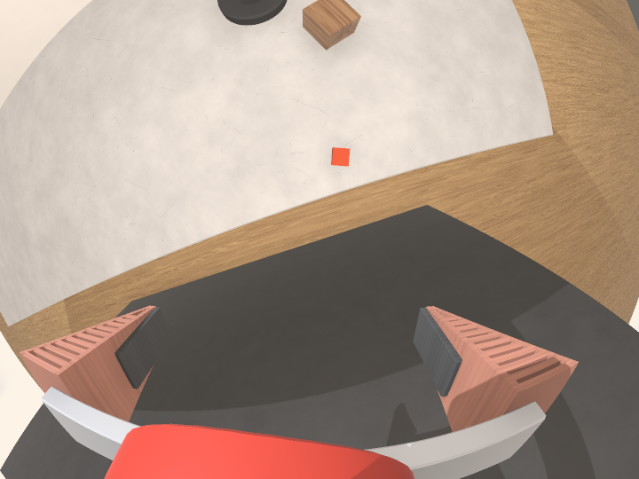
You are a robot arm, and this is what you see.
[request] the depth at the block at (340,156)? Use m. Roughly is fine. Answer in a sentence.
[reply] The depth of the block at (340,156) is 0.30 m.
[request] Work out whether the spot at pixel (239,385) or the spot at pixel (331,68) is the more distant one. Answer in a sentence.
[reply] Of the pair the spot at pixel (239,385) and the spot at pixel (331,68), the one farther out is the spot at pixel (239,385).
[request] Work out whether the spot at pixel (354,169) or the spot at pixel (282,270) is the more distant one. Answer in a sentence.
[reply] From the camera's viewpoint, the farther of the spot at pixel (354,169) and the spot at pixel (282,270) is the spot at pixel (282,270).
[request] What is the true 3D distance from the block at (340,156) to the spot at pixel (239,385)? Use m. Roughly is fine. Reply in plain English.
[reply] Straight-line distance, the block at (340,156) to the spot at pixel (239,385): 0.46 m.
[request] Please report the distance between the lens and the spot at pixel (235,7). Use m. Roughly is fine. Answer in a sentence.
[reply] The spot at pixel (235,7) is at a depth of 0.21 m.
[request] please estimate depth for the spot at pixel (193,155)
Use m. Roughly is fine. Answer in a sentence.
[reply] The spot at pixel (193,155) is at a depth of 0.29 m.
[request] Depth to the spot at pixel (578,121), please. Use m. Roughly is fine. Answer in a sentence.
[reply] The camera is separated from the spot at pixel (578,121) by 0.94 m.
